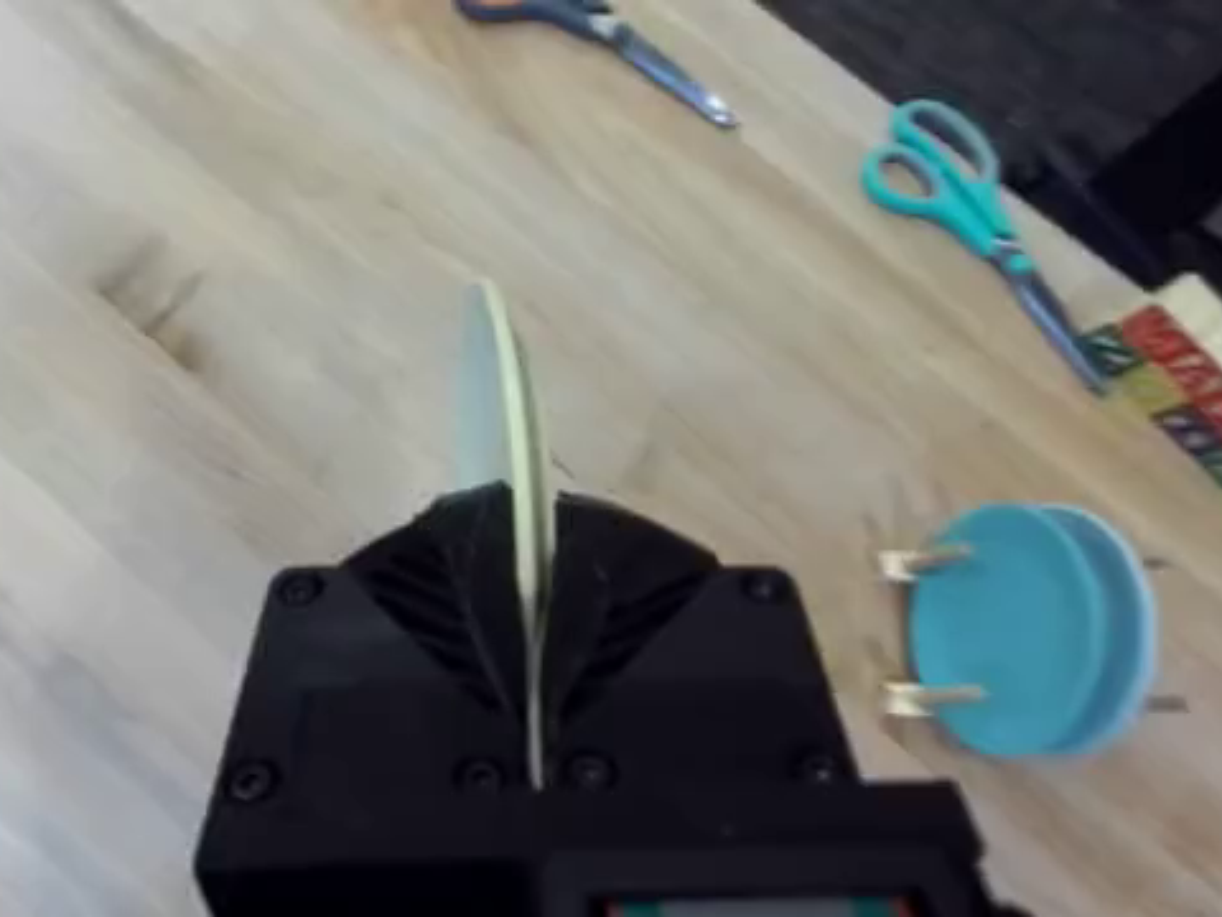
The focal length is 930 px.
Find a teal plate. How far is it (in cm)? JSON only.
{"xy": [1001, 625], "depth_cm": 42.7}
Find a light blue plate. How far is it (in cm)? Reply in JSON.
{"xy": [1111, 599], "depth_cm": 39.2}
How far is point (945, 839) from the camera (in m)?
0.098
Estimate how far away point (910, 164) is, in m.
0.562
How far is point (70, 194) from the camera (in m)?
0.513
